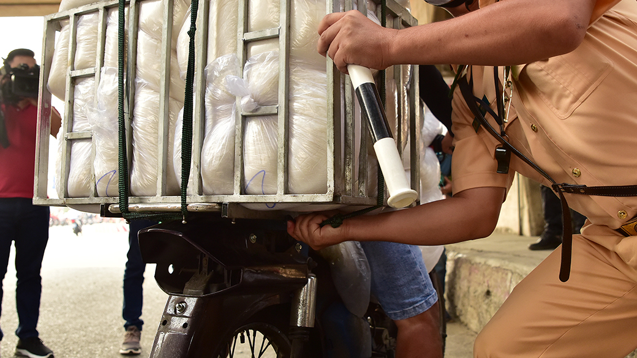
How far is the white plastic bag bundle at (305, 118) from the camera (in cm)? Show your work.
Edge pixels: (309, 63), (307, 193)
True size ≈ 29.8 cm
Size in the image = √((309 - 307)² + (193 - 63)²) = 130 px
Focal length ≈ 560 px
Distance = focal length × true size / size in the image = 560 × 29.8 / 130 = 128.4 cm
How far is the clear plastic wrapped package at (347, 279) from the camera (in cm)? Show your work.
Edge pixels: (328, 246), (363, 316)
True size ≈ 27.3 cm
Size in the image = √((363 - 328)² + (316 - 246)²) = 78 px
Distance = focal length × true size / size in the image = 560 × 27.3 / 78 = 196.0 cm
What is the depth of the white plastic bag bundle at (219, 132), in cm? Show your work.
Edge pixels: (225, 54), (219, 194)
True size ≈ 34.5 cm
Size in the image = √((225 - 219)² + (194 - 54)²) = 140 px
Distance = focal length × true size / size in the image = 560 × 34.5 / 140 = 138.0 cm
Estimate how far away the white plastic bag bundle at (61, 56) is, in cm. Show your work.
Edge pixels: (98, 13), (61, 99)
True size ≈ 28.2 cm
Size in the image = √((98 - 61)² + (99 - 13)²) = 94 px
Distance = focal length × true size / size in the image = 560 × 28.2 / 94 = 168.0 cm
